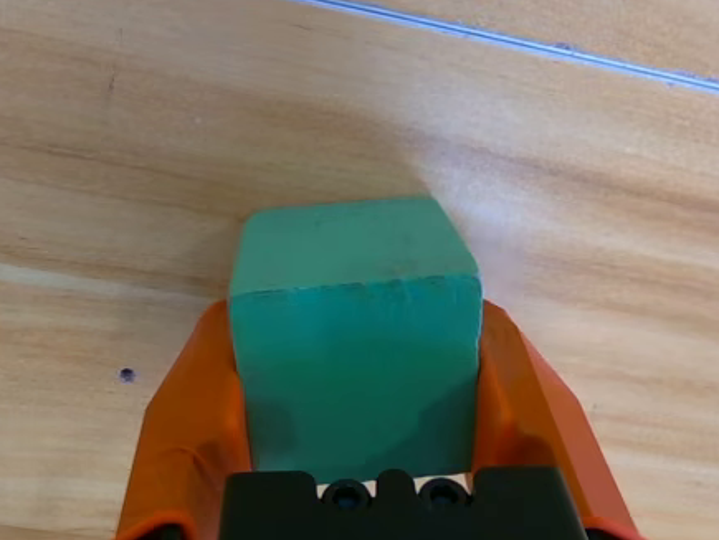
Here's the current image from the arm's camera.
<question>Check: the spot at (x=20, y=7) nearer than 24 centimetres to camera?</question>
<answer>yes</answer>
<question>Depth estimate for the green cube at (x=354, y=339), please. Roughly is fine.</question>
<answer>about 11 centimetres</answer>
<question>For this image, determine the depth of the spot at (x=227, y=152). Roughly is fine.</question>
<answer>about 13 centimetres</answer>
<question>Camera distance of the spot at (x=711, y=121)? Roughly is fine.</question>
<answer>about 14 centimetres</answer>
<question>The spot at (x=35, y=93) — depth? Roughly is fine.</question>
<answer>about 12 centimetres</answer>
<question>What's the length of the vector from the green cube at (x=354, y=339) to the spot at (x=35, y=93)? Roughly is fine.</question>
<answer>about 8 centimetres</answer>
<question>Depth of the spot at (x=617, y=53) from the viewer? Roughly is fine.</question>
<answer>about 13 centimetres</answer>
<question>how far away is the spot at (x=519, y=341) from the camera in this shot
Roughly is fine.</question>
<answer>about 12 centimetres</answer>
